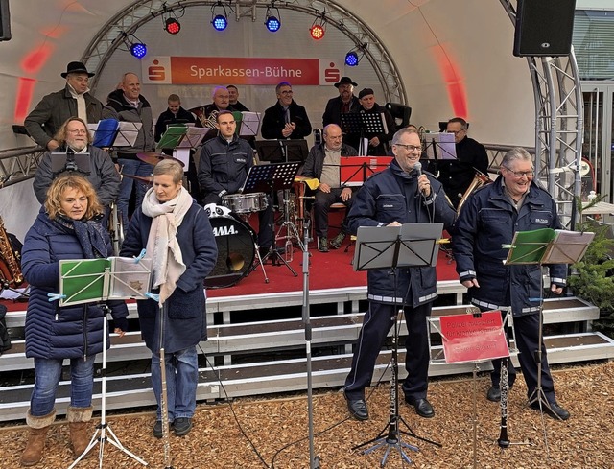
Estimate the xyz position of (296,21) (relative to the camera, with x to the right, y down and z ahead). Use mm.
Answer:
(-209, -4411, 12633)

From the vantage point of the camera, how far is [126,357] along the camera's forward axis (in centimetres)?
505

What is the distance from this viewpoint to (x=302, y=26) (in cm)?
1269

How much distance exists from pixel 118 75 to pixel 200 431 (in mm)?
9268

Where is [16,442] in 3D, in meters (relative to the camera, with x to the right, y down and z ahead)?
(-2.07, 1.49, 4.35)

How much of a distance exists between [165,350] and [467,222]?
2358mm

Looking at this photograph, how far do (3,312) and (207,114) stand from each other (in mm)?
5233

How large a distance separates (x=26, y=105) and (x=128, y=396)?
221 inches

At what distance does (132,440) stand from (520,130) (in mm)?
6633

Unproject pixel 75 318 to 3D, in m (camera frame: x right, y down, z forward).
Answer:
(-1.48, 0.54, 3.88)

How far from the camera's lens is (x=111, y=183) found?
19.8 ft

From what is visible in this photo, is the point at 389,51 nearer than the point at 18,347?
No

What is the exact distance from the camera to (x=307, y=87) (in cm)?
1307

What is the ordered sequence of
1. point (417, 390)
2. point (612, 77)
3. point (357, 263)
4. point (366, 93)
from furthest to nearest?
point (612, 77) → point (366, 93) → point (417, 390) → point (357, 263)

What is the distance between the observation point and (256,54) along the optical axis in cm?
1255

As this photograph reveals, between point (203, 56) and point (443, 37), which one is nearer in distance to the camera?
point (443, 37)

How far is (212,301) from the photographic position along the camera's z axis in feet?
17.8

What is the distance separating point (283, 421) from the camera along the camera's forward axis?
4.59 meters

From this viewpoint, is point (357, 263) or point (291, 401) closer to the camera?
point (357, 263)

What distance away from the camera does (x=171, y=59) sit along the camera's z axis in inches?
480

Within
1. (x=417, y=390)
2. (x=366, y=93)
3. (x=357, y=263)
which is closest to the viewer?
(x=357, y=263)

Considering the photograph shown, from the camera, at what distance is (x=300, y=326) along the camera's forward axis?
18.0ft

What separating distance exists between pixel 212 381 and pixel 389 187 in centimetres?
211
